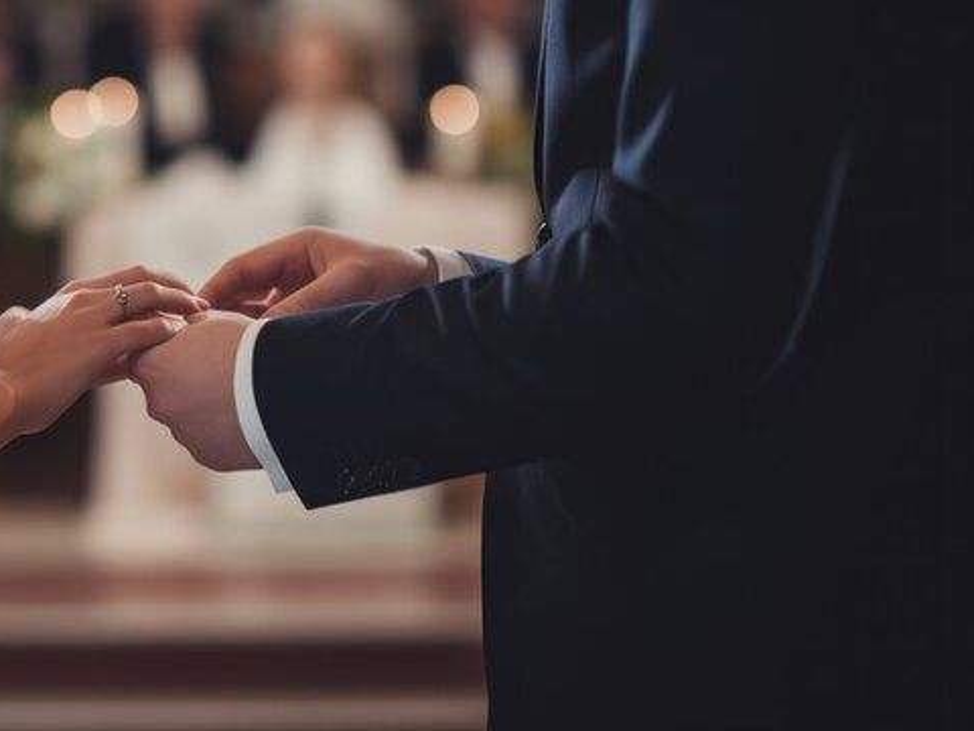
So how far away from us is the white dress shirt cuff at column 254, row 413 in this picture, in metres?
1.450 m
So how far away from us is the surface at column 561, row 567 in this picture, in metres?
1.457 m
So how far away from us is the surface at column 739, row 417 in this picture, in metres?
1.396 m
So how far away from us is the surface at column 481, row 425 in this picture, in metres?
1.393 m
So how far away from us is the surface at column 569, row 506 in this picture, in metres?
1.458 m
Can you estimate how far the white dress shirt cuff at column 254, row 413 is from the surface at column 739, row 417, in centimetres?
30.1 cm
